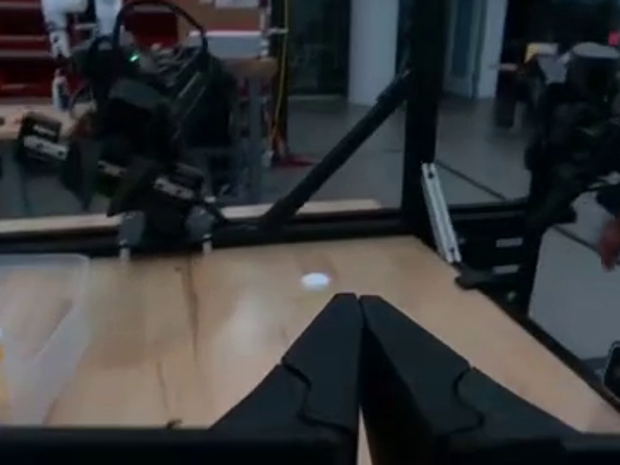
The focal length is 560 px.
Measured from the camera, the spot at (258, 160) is 3.165 meters away.
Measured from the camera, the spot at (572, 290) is 2.302 meters away.
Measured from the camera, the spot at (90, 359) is 0.517 meters away.
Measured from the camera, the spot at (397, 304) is 0.621 meters away.
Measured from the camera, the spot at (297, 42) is 5.100 meters away.
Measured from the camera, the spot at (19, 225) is 0.830 meters away.
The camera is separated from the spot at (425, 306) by 0.617 meters.
